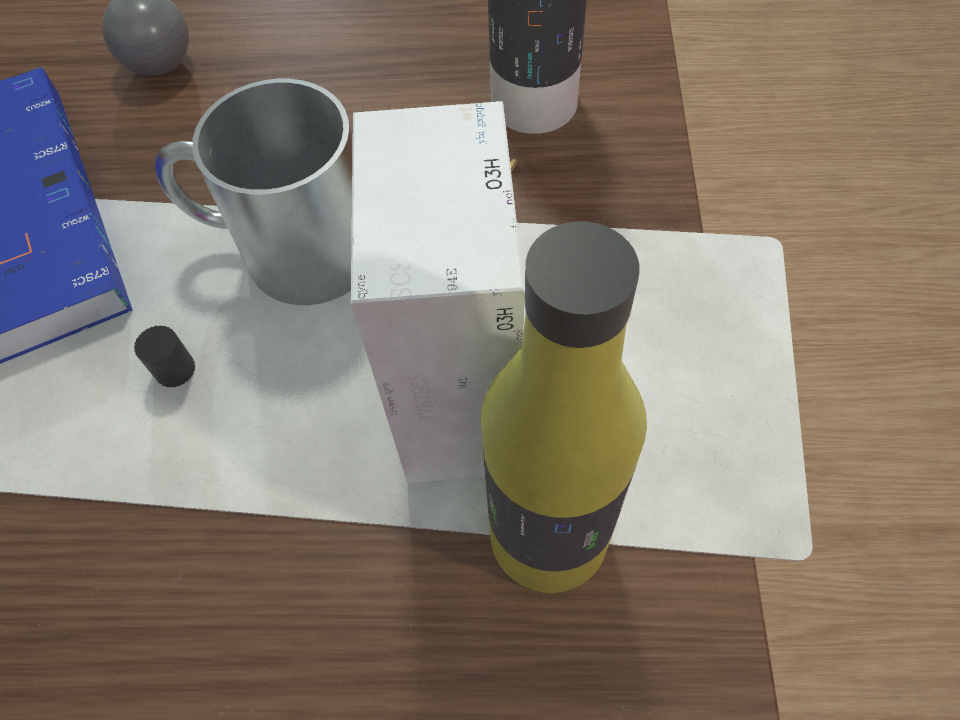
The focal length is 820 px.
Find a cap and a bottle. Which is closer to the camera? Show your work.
Cap: pixel (164, 356), depth: about 44.2 cm
Bottle: pixel (564, 412), depth: about 25.5 cm
Compare the depths: 25.5 < 44.2
Closer: bottle
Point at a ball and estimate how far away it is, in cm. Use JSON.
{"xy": [145, 35], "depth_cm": 55.2}
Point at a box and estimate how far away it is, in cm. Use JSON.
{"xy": [435, 275], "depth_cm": 28.5}
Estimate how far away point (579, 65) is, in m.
0.527
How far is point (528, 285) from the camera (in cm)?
21.5
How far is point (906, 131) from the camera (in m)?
1.418
